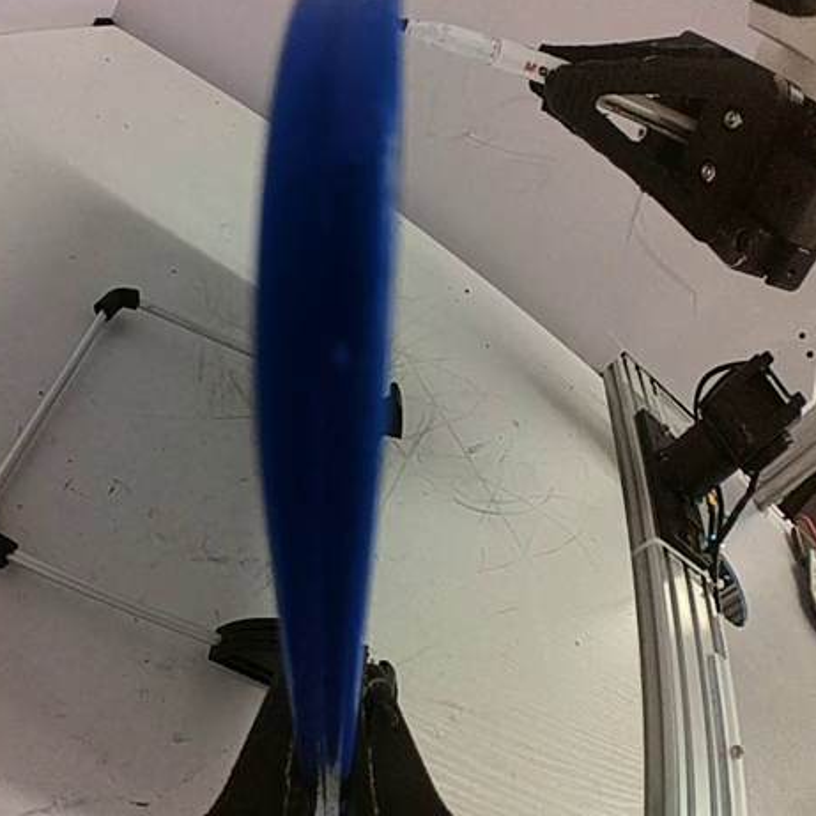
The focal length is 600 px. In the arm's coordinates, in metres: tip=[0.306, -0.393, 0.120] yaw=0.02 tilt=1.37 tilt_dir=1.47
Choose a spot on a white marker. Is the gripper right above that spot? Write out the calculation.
White marker: pixel (500, 53)
Where the gripper would land: (150, 786)
Error right in the image ≈ 0.003 m
Error up in the image ≈ 0.141 m
Image right, in the arm's axes = (cos(yaw), sin(yaw)) = (cos(0.02), sin(0.02)) = (1.000, 0.020)
Image up, in the arm's axes = (-sin(yaw), cos(yaw)) = (-0.020, 1.000)
Move = error right · image right + error up · image up = 0.003 · (1.000, 0.020) + 0.141 · (-0.020, 1.000) = (0.000, 0.141) m
Goal = tip + move = (0.306, -0.393) + (0.000, 0.141) = (0.306, -0.252) m
Length of the move = √(0.000² + 0.141²) = 0.141 m
Lined up (within 0.02 m)? 0.141 ≥ 0.02, so no
